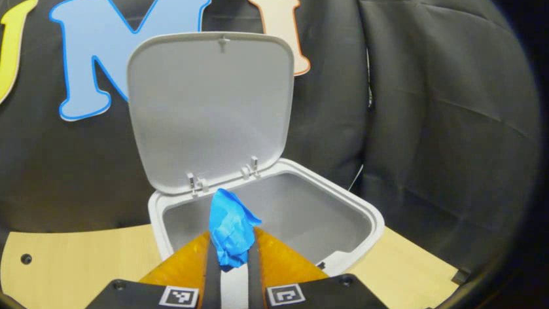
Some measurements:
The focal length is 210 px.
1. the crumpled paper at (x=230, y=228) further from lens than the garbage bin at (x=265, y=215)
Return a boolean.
false
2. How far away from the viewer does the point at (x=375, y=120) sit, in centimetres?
It's about 74.5 centimetres away.
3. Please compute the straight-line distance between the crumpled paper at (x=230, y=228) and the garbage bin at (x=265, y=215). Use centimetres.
Looks like 22.9 centimetres.
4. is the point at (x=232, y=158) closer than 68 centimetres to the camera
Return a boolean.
true
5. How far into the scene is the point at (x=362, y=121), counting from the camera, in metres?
The point at (x=362, y=121) sits about 0.780 metres away.
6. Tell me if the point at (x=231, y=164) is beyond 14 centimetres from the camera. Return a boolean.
true
